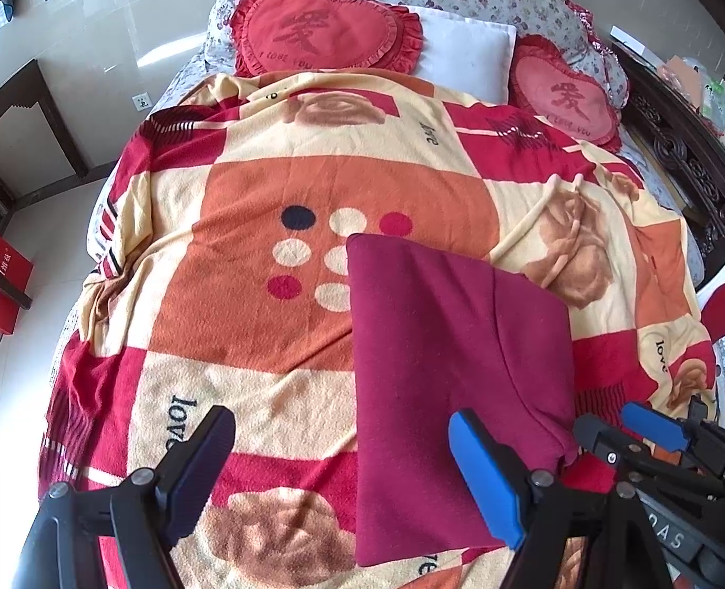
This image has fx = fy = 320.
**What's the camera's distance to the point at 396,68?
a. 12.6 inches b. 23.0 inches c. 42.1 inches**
b.

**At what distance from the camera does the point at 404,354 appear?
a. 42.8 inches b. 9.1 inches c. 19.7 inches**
b.

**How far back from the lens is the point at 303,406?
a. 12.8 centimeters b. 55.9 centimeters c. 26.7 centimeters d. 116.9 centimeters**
c.

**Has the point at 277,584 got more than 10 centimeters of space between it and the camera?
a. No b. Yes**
b.

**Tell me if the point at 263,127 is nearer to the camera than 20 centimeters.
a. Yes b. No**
b.

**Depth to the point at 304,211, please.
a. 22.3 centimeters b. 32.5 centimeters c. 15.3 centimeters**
b.

